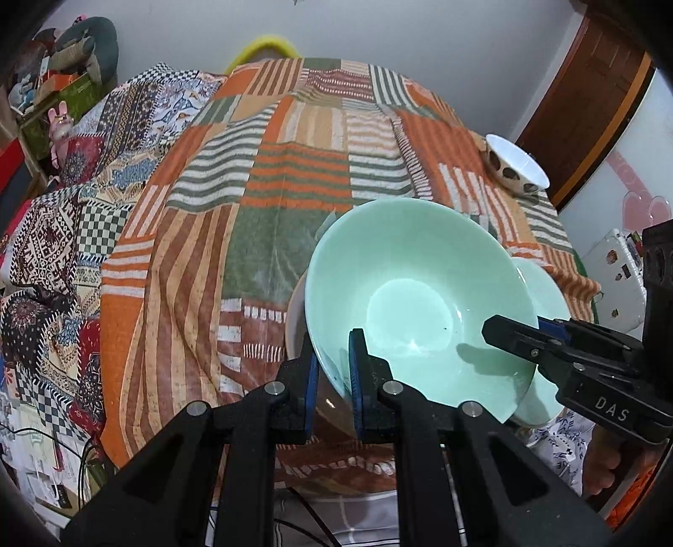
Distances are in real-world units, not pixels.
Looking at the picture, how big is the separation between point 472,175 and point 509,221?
0.279 ft

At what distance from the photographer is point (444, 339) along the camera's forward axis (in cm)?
16.1

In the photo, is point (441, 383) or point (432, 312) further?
point (432, 312)

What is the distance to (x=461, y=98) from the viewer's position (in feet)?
4.612

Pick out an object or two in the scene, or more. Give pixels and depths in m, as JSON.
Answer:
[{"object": "bench", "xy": [294, 177], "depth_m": 0.271}, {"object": "mint-green bowl", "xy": [416, 303], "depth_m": 0.169}]

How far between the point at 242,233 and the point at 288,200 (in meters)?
0.061

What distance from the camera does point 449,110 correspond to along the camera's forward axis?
0.656m

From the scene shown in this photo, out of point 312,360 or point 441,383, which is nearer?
point 312,360

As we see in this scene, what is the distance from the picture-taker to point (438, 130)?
1.234ft

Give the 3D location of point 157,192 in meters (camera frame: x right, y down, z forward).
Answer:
(-0.272, -0.120, 0.307)

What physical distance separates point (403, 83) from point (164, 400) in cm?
83.9

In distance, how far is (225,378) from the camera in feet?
0.498

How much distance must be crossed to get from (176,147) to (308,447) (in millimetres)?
487

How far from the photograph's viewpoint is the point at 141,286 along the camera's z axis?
20.8cm

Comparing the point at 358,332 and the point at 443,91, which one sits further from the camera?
the point at 443,91

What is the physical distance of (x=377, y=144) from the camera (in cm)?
33.3

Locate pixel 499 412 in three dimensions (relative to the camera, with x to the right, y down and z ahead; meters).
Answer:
(0.088, 0.076, 0.104)

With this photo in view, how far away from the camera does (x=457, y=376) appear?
0.477 ft
